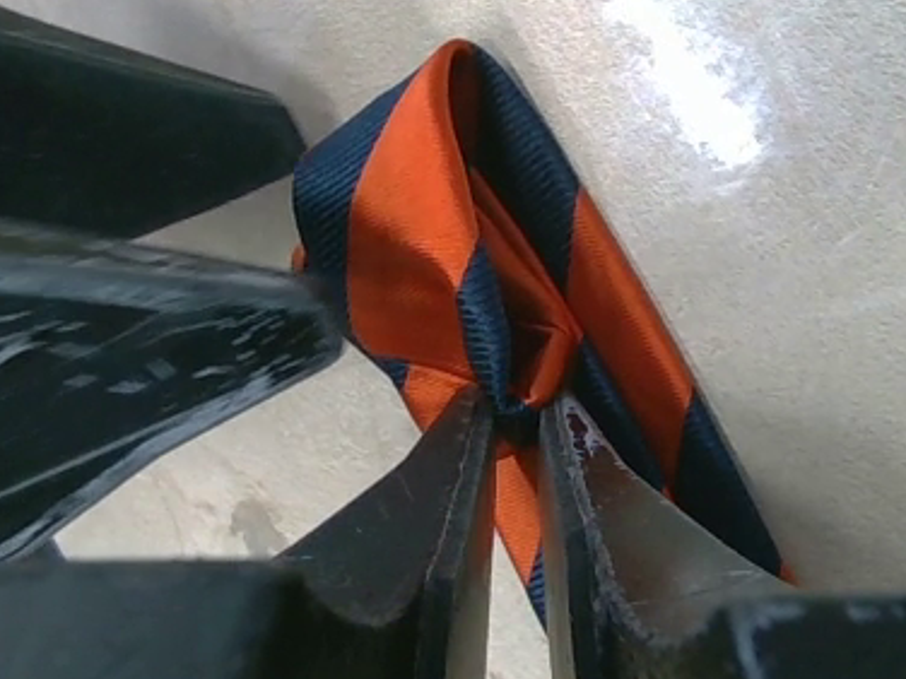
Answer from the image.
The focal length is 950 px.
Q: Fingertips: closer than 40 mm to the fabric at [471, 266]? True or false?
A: True
